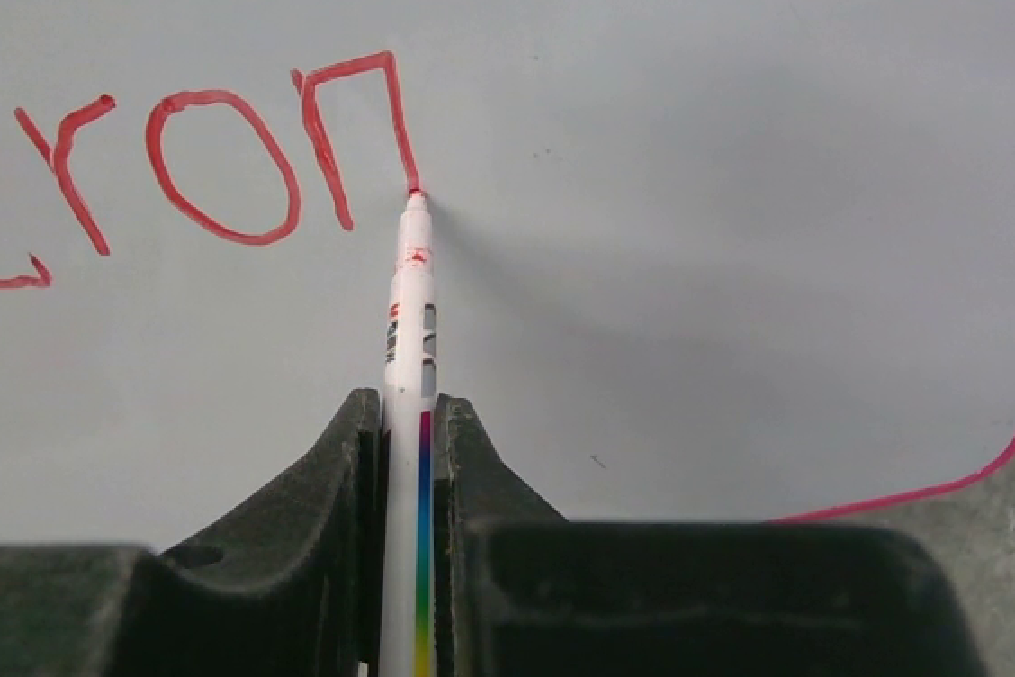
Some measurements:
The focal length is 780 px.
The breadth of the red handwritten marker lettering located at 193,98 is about 2.9 cm.
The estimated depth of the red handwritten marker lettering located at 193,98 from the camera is 16.7 cm.
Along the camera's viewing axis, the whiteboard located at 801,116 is 19.4 cm out.
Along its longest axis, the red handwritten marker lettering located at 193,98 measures 4.2 cm.
